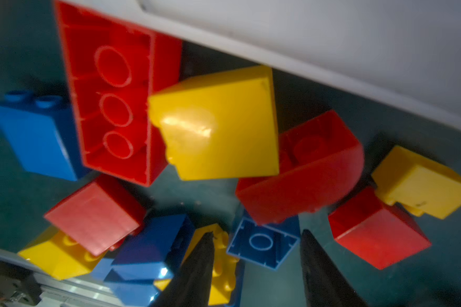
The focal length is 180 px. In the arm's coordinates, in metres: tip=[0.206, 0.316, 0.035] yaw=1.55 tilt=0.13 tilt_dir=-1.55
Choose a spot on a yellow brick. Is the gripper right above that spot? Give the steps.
Yellow brick: pixel (218, 126)
Spot straight below the gripper: (251, 240)
Error right in the image ≈ -0.009 m
Error up in the image ≈ 0.066 m
Image right, in the arm's axes = (cos(yaw), sin(yaw)) = (cos(1.55), sin(1.55)) = (0.021, 1.000)
Image up, in the arm's axes = (-sin(yaw), cos(yaw)) = (-1.000, 0.021)
Move = error right × image right + error up × image up = -0.009 × (0.021, 1.000) + 0.066 × (-1.000, 0.021) = (-0.066, -0.008) m
Goal = tip + move = (0.206, 0.316) + (-0.066, -0.008) = (0.140, 0.308) m
Distance to move = √((-0.066)² + (-0.008)²) = 0.066 m
Lined up (within 0.02 m)? 0.066 ≥ 0.02, so no
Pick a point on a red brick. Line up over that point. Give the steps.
Red brick: pixel (114, 103)
Spot straight below the gripper: (251, 240)
Error right in the image ≈ -0.055 m
Error up in the image ≈ 0.068 m
Image right, in the arm's axes = (cos(yaw), sin(yaw)) = (cos(1.55), sin(1.55)) = (0.021, 1.000)
Image up, in the arm's axes = (-sin(yaw), cos(yaw)) = (-1.000, 0.021)
Move = error right × image right + error up × image up = -0.055 × (0.021, 1.000) + 0.068 × (-1.000, 0.021) = (-0.069, -0.054) m
Goal = tip + move = (0.206, 0.316) + (-0.069, -0.054) = (0.137, 0.262) m
Distance to move = √((-0.069)² + (-0.054)²) = 0.088 m
Lined up to begin with (within 0.02 m)? 0.088 ≥ 0.02, so no
